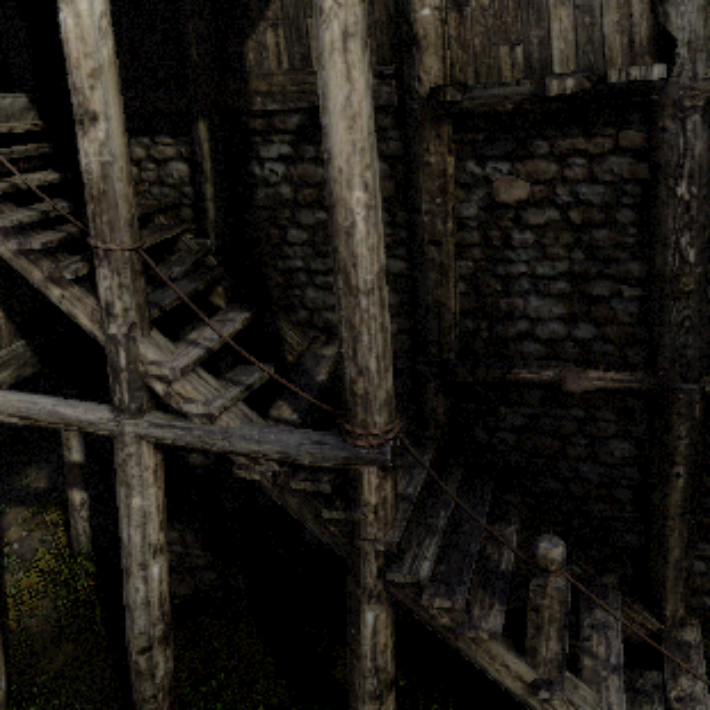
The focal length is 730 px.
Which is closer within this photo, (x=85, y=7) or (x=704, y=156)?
(x=85, y=7)

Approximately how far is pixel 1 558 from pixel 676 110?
1111 centimetres

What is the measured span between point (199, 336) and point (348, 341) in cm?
193

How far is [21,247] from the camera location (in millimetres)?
6546

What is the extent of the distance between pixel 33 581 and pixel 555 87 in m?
9.61

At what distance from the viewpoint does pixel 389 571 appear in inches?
258

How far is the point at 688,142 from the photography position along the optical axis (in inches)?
262

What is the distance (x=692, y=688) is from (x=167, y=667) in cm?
524

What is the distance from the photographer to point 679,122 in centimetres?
661

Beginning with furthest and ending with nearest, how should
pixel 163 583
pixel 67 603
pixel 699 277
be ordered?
1. pixel 67 603
2. pixel 163 583
3. pixel 699 277

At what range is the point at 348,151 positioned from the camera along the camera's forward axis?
5445mm

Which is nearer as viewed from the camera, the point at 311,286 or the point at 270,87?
the point at 270,87

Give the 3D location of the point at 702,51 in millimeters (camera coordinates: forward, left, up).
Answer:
(6418, -3124, 2768)

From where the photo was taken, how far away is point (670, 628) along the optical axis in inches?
329

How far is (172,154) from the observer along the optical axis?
8296 millimetres

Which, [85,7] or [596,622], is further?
[596,622]

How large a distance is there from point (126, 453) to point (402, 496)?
2.64 meters

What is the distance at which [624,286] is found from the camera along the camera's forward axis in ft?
24.2

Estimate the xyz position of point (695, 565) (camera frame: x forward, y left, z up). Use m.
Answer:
(8.20, -3.57, -2.14)

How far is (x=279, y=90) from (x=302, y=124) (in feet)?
1.45

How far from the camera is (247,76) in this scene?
7.64 m

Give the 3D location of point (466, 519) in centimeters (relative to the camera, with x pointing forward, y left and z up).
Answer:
(757, -109, -157)

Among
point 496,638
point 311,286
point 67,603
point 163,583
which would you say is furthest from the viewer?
point 67,603
